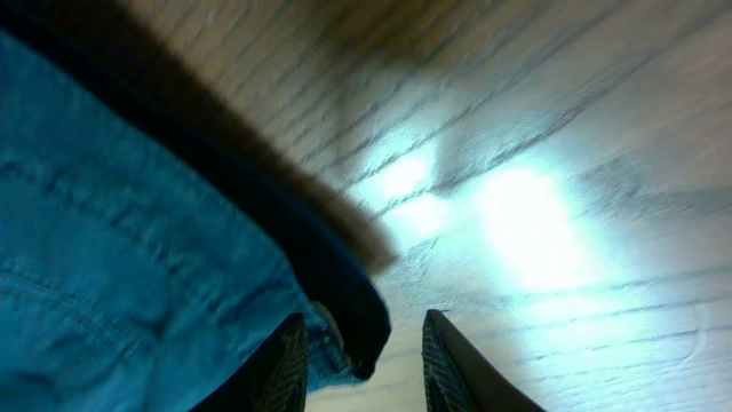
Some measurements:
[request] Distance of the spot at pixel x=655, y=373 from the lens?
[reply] 0.144m.
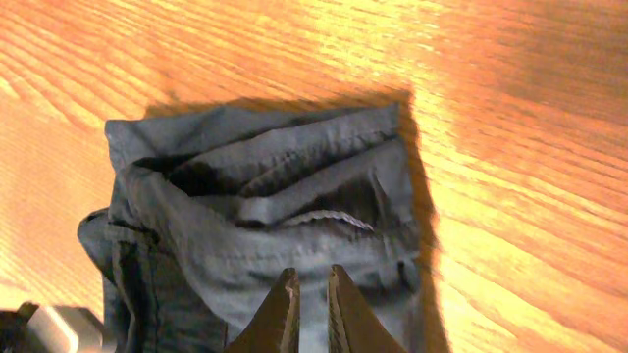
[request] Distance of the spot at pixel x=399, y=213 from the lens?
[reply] 0.187m.
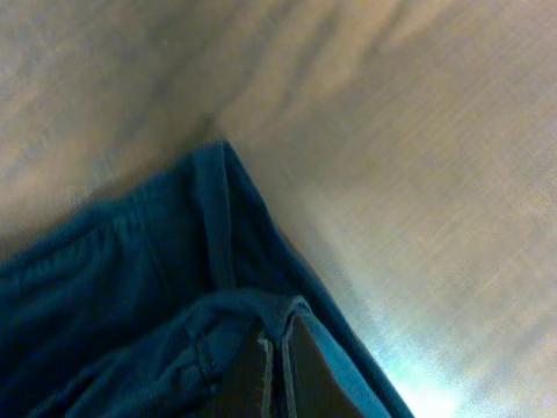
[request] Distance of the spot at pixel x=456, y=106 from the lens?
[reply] 0.180m.
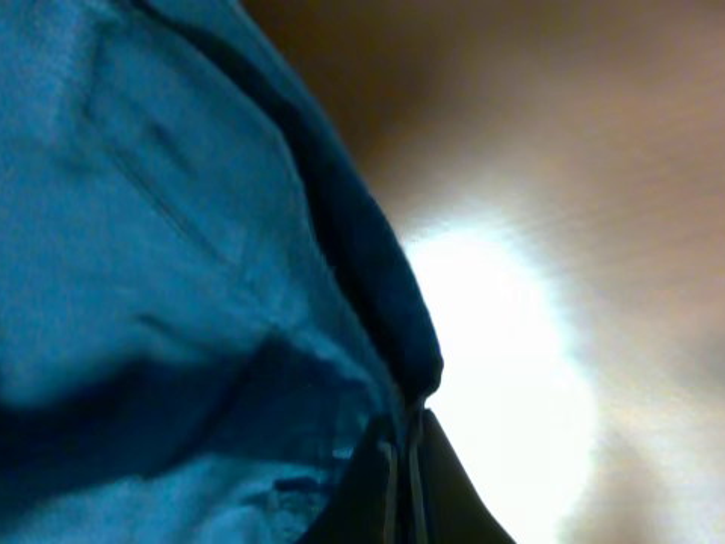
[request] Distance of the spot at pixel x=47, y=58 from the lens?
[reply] 0.205m.
